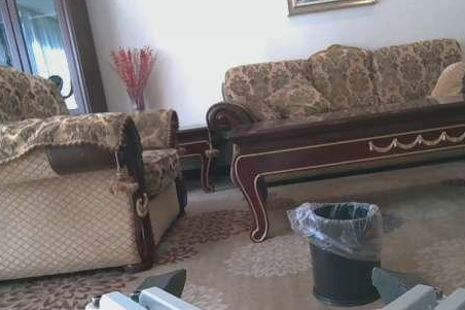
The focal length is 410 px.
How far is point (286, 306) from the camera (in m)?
1.271
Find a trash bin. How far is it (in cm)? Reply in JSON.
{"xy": [344, 232], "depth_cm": 116.6}
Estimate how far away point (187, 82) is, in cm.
379.9
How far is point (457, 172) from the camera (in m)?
2.666
